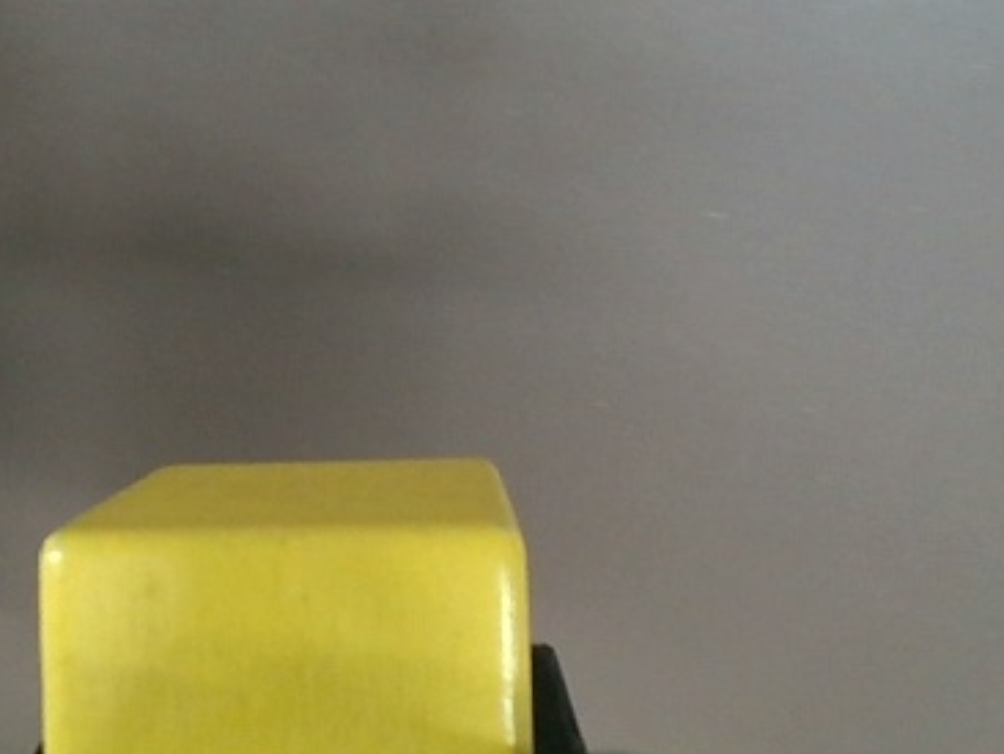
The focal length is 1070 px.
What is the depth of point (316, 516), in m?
0.114
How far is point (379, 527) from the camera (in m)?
0.110
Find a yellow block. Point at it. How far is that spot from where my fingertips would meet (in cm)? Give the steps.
Where the fingertips would meet: pixel (326, 695), depth ≈ 16.4 cm
Yellow block: pixel (289, 645), depth ≈ 10.7 cm
Ahead = object depth - fingertip depth = 10.7 - 16.4 = -5.7 cm
Right of the fingertips ≈ 0.0 cm
Down from the fingertips ≈ -2.6 cm
Straight-line distance = √(ahead² + right² + down²) = √((-5.7)² + 0.0² + (-2.6)²) = 6.3 cm
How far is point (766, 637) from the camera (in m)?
0.467
